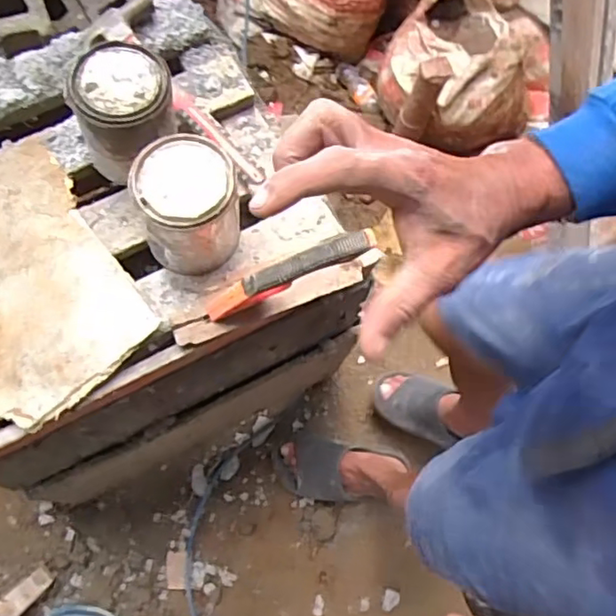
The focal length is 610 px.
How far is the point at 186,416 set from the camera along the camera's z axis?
872 millimetres

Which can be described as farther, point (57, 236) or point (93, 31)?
point (93, 31)

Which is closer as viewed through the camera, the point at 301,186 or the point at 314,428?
the point at 301,186

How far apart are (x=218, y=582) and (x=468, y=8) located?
1.343 m

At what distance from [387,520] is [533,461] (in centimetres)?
81.1

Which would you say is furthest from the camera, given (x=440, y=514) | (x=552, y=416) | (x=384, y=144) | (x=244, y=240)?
(x=244, y=240)

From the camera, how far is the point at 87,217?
699 millimetres

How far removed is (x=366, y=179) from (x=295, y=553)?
1.062 m

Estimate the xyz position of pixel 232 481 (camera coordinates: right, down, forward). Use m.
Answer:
(-0.152, 0.347, 1.223)

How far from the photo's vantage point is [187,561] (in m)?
1.204

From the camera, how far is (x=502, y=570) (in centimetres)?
55.4

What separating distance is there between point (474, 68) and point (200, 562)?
1.133 metres

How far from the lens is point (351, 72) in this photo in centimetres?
150.8

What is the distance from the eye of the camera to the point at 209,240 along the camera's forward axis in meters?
0.615

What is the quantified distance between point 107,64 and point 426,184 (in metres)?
0.446

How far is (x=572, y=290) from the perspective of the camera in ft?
1.904

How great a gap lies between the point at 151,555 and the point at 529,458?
0.951 metres

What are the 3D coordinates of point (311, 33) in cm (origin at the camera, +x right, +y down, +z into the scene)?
(0.6, -65.2, 141.8)

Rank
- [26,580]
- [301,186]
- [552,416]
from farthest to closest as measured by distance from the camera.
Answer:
[26,580] > [552,416] > [301,186]

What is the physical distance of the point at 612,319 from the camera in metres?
0.511

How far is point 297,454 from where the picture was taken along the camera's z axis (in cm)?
119.8

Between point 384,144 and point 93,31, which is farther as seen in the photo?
point 93,31

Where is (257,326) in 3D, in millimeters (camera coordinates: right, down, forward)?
(-59, 21, 700)
